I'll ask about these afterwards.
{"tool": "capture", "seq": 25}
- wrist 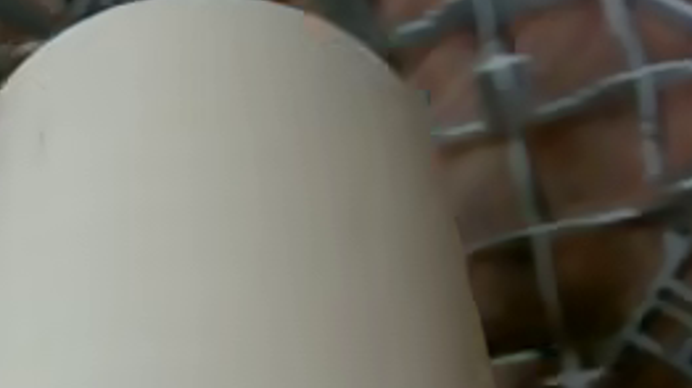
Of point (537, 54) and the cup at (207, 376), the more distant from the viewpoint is point (537, 54).
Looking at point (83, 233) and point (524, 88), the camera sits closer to point (83, 233).
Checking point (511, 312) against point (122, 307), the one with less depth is point (122, 307).
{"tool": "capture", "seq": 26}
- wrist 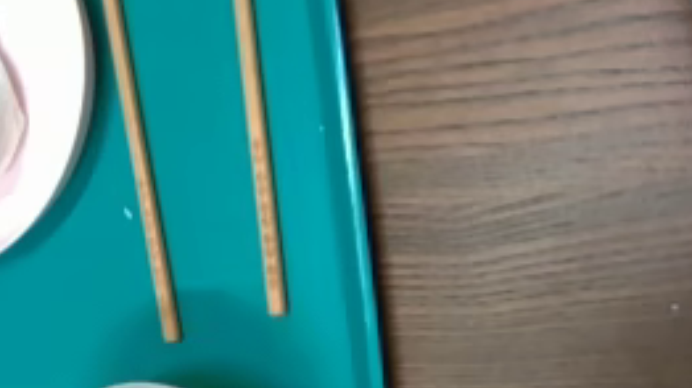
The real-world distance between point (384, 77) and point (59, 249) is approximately 172 millimeters.
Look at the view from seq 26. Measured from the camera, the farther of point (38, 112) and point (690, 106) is point (38, 112).
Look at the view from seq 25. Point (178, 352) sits 68 millimeters from the camera.
